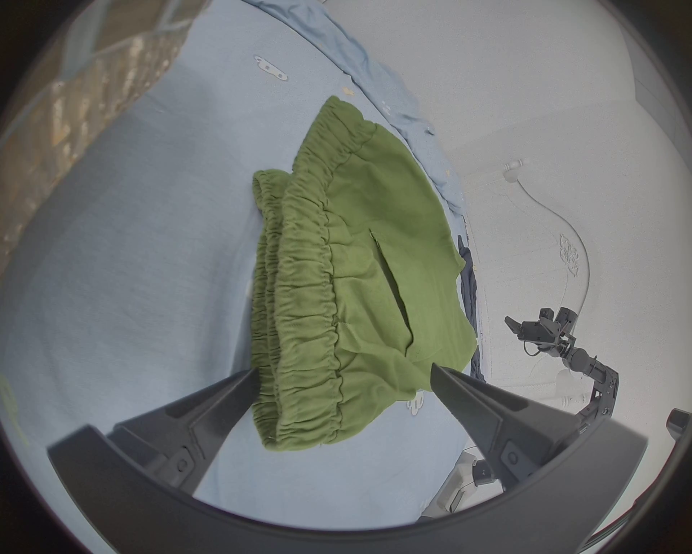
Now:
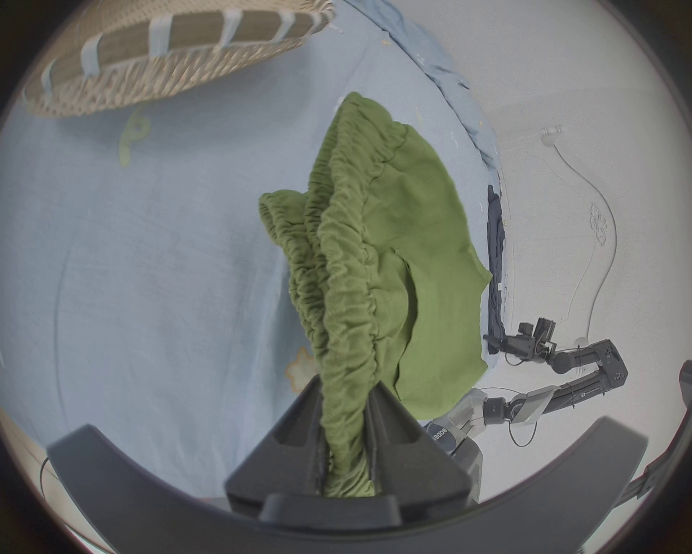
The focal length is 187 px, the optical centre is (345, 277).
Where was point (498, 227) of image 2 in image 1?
[470, 281]
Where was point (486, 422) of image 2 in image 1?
[477, 484]
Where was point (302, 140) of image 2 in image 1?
[187, 376]
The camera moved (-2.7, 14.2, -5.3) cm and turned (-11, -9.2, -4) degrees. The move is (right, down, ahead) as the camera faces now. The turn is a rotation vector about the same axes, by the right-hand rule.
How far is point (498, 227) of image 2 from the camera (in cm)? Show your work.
Same point in image 1: (470, 281)
Lens distortion: too large to triangulate
Depth by eye ≈ 62.2 cm
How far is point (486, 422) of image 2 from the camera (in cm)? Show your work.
Same point in image 1: (477, 484)
Lens distortion: too large to triangulate
Depth by eye ≈ 38.1 cm
